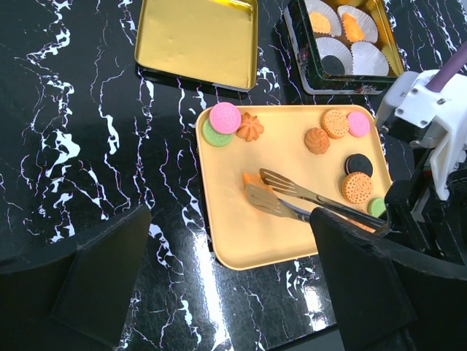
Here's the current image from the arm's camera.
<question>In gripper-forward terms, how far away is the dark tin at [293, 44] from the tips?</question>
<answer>390 mm</answer>
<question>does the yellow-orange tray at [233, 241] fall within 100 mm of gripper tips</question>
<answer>no</answer>
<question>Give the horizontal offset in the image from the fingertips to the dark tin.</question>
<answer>right by 97 mm</answer>
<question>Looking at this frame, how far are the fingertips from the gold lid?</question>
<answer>363 mm</answer>
